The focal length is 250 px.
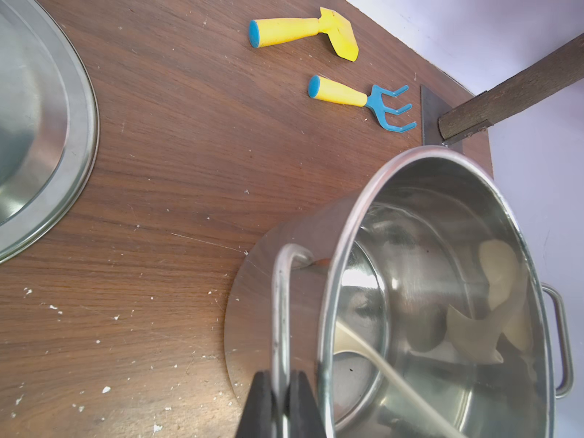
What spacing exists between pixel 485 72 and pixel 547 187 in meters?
0.295

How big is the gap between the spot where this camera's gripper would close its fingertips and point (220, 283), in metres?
0.181

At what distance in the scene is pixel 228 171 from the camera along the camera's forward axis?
0.944 feet

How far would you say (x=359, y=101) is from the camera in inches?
16.18

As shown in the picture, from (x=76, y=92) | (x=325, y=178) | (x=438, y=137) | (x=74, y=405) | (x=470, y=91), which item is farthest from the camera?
(x=470, y=91)

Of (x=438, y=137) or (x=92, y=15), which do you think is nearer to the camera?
(x=92, y=15)

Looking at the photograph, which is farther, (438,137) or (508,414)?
(438,137)

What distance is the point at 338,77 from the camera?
0.414m

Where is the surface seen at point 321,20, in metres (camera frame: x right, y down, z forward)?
(0.041, -0.268, 0.379)

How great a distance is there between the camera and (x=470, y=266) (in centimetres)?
26.1

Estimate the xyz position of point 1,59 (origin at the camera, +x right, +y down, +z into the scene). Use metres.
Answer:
(-0.238, -0.122, 0.198)

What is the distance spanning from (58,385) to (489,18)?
837 millimetres

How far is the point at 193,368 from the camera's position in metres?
0.226

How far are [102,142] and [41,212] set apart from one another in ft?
0.252

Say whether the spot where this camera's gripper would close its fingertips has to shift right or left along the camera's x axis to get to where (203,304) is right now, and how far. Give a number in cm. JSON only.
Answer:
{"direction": "left", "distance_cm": 8.7}

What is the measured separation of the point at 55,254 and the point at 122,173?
0.279ft

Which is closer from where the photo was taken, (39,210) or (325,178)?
(39,210)

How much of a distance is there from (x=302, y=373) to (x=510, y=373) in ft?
0.877

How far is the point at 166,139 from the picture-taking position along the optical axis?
10.21 inches

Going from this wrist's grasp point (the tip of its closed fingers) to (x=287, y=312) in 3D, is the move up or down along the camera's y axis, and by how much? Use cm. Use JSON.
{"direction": "up", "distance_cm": 2.3}

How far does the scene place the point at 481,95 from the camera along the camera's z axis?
1.577 ft

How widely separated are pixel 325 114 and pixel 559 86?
0.346 m

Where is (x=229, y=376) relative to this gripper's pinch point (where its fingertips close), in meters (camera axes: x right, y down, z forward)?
(-0.059, 0.092, 0.143)

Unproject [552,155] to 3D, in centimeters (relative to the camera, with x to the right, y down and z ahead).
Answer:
(61.5, -13.9, 62.7)

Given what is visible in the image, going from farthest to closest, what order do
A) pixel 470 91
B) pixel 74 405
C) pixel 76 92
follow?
1. pixel 470 91
2. pixel 76 92
3. pixel 74 405

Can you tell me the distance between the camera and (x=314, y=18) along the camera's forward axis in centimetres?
37.5

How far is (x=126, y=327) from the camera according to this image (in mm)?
206
